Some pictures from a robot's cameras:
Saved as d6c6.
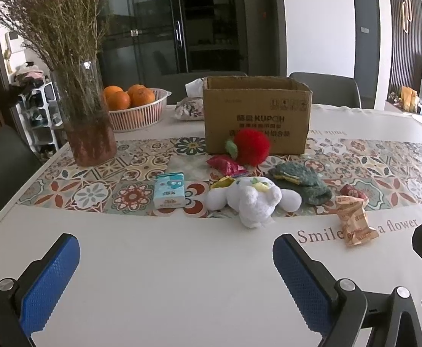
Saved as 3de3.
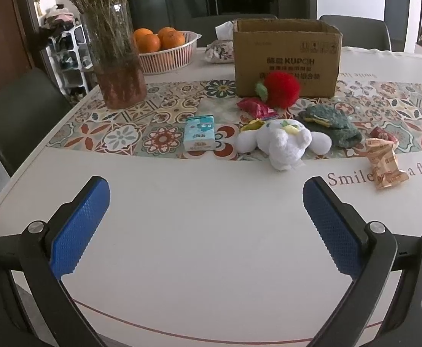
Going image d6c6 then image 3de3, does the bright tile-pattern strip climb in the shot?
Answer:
Yes
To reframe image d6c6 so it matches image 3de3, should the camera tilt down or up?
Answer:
Down
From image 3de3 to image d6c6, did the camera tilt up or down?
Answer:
Up
